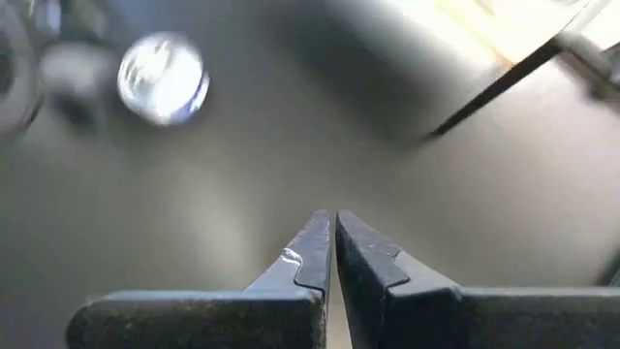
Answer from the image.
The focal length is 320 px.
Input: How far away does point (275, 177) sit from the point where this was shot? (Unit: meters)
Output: 0.347 meters.
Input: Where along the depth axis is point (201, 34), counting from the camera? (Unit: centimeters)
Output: 37.9 centimeters.
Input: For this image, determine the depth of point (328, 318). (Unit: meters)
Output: 0.319 meters.
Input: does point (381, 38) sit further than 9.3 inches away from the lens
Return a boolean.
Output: True
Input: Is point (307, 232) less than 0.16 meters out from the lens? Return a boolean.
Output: True
